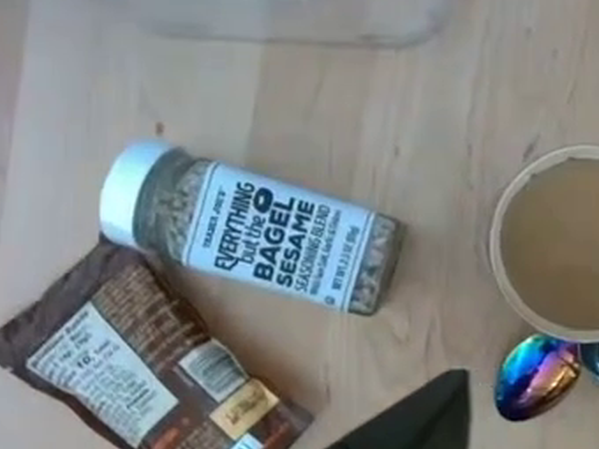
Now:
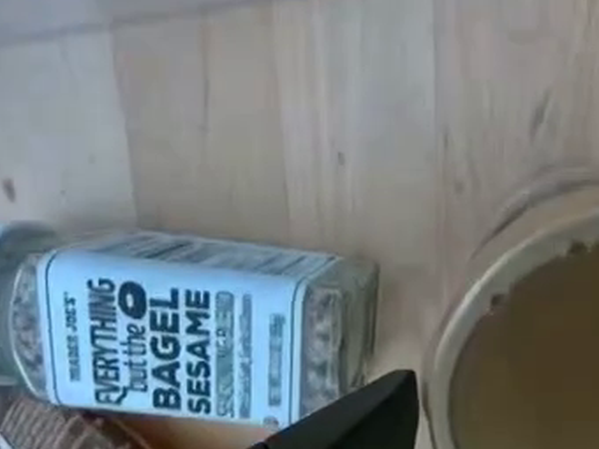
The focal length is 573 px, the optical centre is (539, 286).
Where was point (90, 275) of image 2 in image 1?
[240, 179]
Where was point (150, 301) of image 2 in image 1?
[274, 203]
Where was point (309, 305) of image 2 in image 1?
[375, 226]
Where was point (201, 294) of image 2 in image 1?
[309, 204]
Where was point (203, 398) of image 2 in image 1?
[288, 275]
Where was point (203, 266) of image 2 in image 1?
[308, 190]
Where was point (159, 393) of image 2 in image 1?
[259, 266]
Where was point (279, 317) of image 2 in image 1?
[355, 229]
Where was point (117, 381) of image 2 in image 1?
[233, 252]
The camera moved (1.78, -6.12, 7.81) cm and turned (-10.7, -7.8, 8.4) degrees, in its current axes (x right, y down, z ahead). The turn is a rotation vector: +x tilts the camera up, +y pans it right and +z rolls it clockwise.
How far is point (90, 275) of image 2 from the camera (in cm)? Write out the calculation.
Same point in image 1: (240, 179)
Lens distortion: too large to triangulate
Depth ≈ 13.4 cm
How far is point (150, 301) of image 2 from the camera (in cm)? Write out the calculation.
Same point in image 1: (274, 203)
Lens distortion: small
Corrected for the turn = (274, 203) rotated by (10.7, 7.8, -8.4) degrees = (339, 132)
Shift in x = 339 - 150 = 189 px
Pixels from centre = 339 - 539 = -200 px
Depth = (focal length · move right - pixels from centre · move ahead) / shift = (573 · 1.78 - (-200) · 7.81) / 189 = (1019.94 - (-1562)) / 189 = 2581.94 / 189 = 13.7 cm
